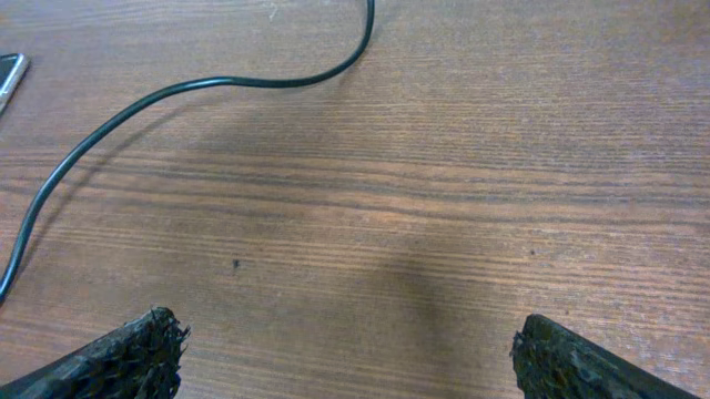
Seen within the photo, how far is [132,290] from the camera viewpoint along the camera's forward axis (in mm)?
175

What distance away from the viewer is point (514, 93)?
19.3cm

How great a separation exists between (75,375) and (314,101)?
0.590ft

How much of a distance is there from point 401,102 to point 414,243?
0.085 m

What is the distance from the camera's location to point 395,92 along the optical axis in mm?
208

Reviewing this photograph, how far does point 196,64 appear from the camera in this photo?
0.831 feet

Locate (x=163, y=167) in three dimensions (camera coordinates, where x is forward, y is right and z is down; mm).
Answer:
(210, -111, -18)

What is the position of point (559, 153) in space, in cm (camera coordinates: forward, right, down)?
(17.1, 9.9, -2.1)

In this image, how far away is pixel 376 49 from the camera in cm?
22.9

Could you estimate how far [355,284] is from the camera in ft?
0.517

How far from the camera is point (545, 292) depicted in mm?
143

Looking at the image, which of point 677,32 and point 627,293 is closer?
point 627,293

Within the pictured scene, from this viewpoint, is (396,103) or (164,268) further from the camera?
(396,103)

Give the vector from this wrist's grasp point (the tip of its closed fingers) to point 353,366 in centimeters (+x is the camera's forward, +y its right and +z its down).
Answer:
(4.7, 0.1, 3.1)

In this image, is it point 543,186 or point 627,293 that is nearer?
point 627,293

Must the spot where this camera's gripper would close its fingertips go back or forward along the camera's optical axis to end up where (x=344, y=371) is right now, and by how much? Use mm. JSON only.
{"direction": "forward", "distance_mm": 46}

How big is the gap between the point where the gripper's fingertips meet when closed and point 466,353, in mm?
66

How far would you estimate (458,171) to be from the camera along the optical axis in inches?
6.92

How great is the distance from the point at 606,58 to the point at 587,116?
0.146 ft

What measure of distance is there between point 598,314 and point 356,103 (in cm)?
15.3

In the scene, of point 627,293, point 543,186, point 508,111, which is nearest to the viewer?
point 627,293

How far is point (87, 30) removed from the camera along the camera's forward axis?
0.994 feet

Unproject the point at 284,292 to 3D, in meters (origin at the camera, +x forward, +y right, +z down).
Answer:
(0.161, -0.030, 0.042)

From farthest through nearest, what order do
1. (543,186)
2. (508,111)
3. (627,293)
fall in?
(508,111) → (543,186) → (627,293)

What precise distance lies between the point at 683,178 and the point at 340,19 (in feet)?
0.703

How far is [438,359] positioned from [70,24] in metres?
0.395

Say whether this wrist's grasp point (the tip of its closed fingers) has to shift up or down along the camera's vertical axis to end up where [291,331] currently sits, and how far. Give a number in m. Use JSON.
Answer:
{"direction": "down", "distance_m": 0.022}
